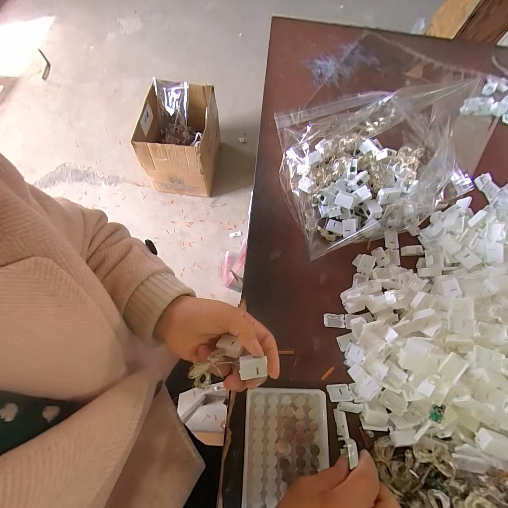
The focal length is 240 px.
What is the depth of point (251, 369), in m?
0.225
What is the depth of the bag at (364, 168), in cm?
34.0
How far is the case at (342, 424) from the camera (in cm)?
28.3
